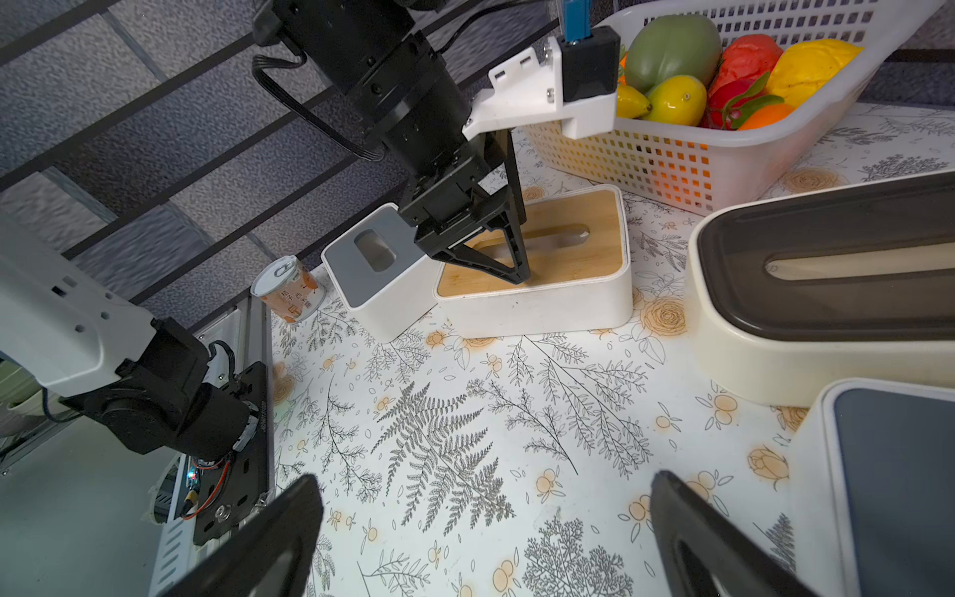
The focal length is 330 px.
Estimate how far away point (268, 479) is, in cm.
33.5
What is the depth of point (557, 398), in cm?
27.8
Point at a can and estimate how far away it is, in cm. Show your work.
Location: (286, 287)
Opposite edges: (266, 267), (311, 313)
Size in pixels = sqrt((311 - 266)^2 + (313 - 267)^2) = 64 px
True size ≈ 9.4 cm
Depth = focal length * true size / size in pixels = 330 * 9.4 / 64 = 48.5 cm
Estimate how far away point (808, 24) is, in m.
0.35
